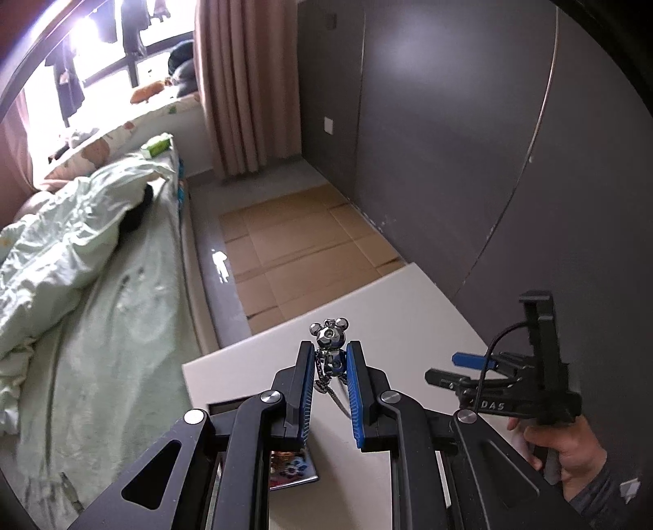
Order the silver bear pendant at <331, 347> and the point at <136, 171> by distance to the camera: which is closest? Measured from the camera, the closer of the silver bear pendant at <331, 347> and the point at <136, 171> is the silver bear pendant at <331, 347>.
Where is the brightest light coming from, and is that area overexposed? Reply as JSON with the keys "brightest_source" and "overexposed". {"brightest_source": "window", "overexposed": true}
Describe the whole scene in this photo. A black gripper reaches over a white table in a bedroom, with a shiny silver figure on a chain at its jaws. To the left is an unmade bed with pale green bedding below a bright window, and flattened cardboard covers part of the floor. On the right, a hand holds another black device in front of a dark wall.
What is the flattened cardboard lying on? The flattened cardboard is lying on the grey floor.
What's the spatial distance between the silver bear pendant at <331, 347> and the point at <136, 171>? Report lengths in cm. As the crow flies, the silver bear pendant at <331, 347> to the point at <136, 171> is 77.7 centimetres.
